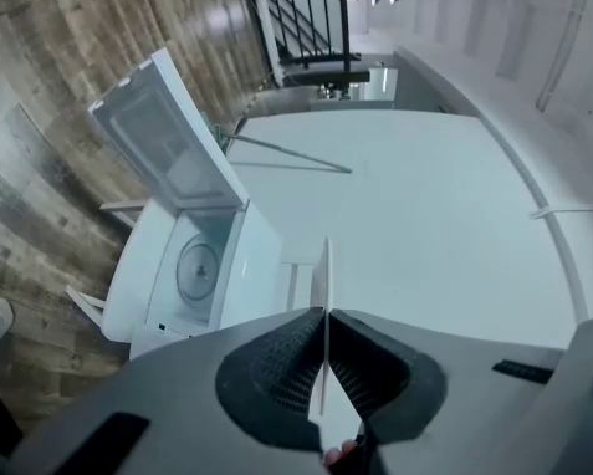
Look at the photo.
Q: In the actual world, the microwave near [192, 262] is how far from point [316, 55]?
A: 271.2cm
